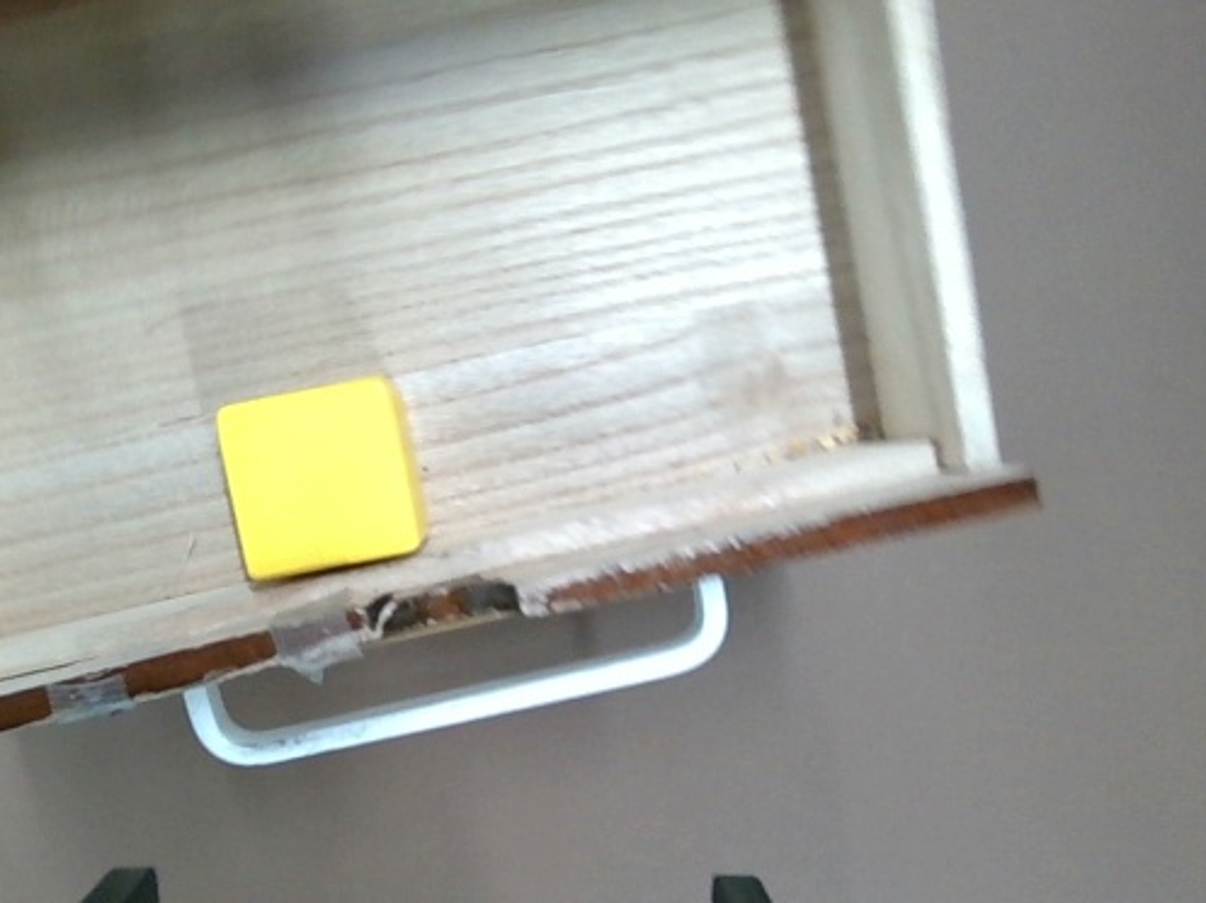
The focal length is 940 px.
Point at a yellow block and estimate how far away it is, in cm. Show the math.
Pixel: (319, 457)
Edge pixels: (232, 496), (413, 461)
Apparent span = sqrt((413 - 232)^2 + (496 - 461)^2) = 184 px
True span ≈ 5.1 cm
Depth = focal length * true span / apparent span = 940 * 5.1 / 184 = 26.1 cm
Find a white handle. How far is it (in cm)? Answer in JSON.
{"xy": [239, 746], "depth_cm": 28.6}
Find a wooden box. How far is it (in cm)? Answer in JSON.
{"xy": [632, 219], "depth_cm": 30.3}
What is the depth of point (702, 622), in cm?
29.2
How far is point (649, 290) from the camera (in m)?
0.31
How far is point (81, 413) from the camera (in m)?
0.30
